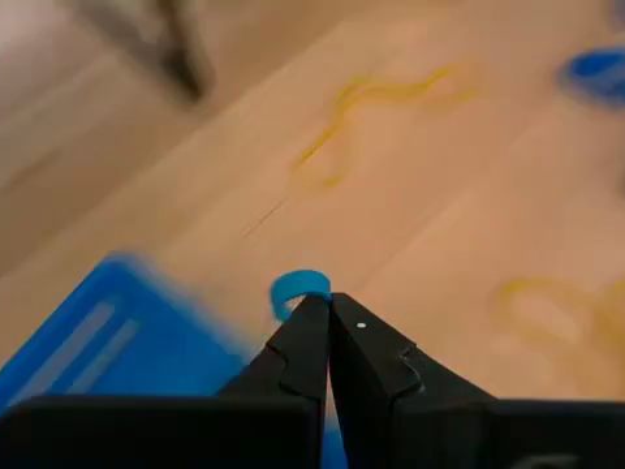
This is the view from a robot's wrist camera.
Which is nearer to the camera, would you say: the blue basket at (112, 352) or the spot at (409, 351)? The spot at (409, 351)
Which is nearer to the camera, would you say: the spot at (488, 29) or the spot at (218, 147)? The spot at (218, 147)
Can you measure the spot at (67, 110) to the blue basket at (112, 352)? Roughly is fine. Approx. 164 millimeters
From this vantage point, how far off is the spot at (512, 52)? Roughly is fine. Approx. 291 millimeters
Distance from the spot at (488, 29) to the spot at (271, 129)? Roughly is fine. Approx. 169 millimeters
What distance separates the spot at (330, 82) from the camera? Roughly is fine. Approx. 277 millimeters
